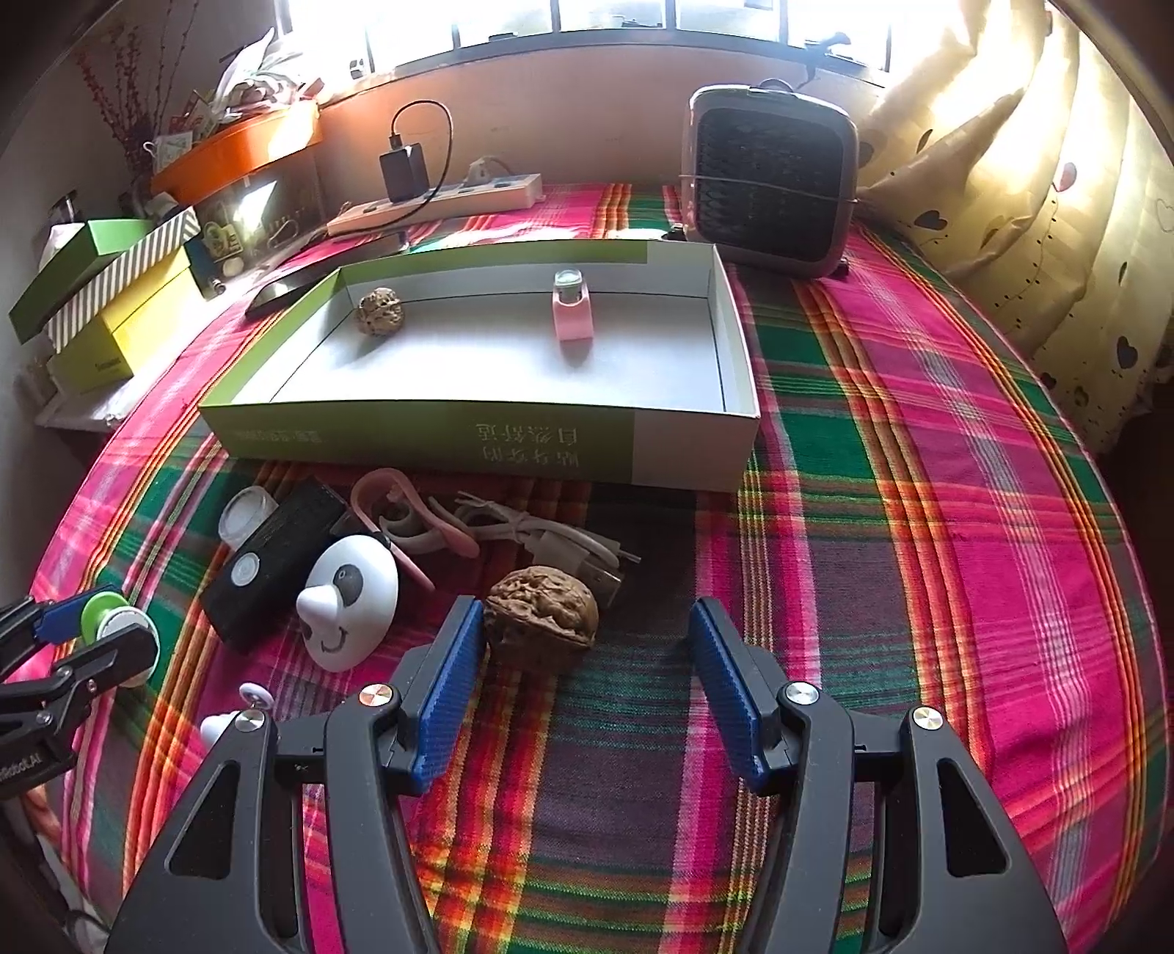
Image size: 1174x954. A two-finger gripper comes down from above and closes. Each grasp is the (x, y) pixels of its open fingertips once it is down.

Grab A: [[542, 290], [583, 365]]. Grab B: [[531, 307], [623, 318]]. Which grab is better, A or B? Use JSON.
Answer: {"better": "B", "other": "blocked"}

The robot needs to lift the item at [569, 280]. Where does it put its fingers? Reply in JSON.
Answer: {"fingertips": [[536, 322], [610, 316]]}

